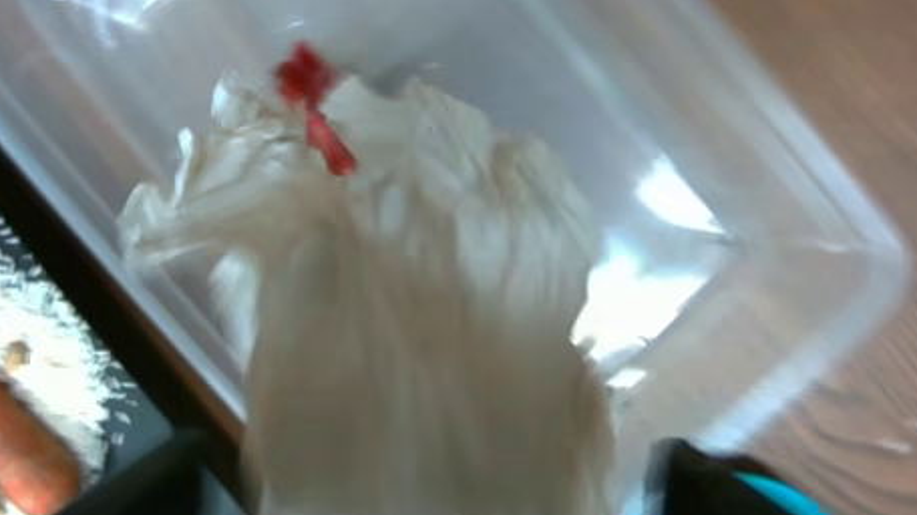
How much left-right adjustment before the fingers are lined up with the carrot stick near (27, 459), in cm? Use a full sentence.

The left/right gap between the gripper fingers and the carrot stick near (27, 459) measures 18.4 centimeters left.

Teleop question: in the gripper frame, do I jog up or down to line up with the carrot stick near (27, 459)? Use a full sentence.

To aim directly at the carrot stick near (27, 459), the end effector must shift, in its own frame, down.

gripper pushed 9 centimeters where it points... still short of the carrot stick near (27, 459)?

yes

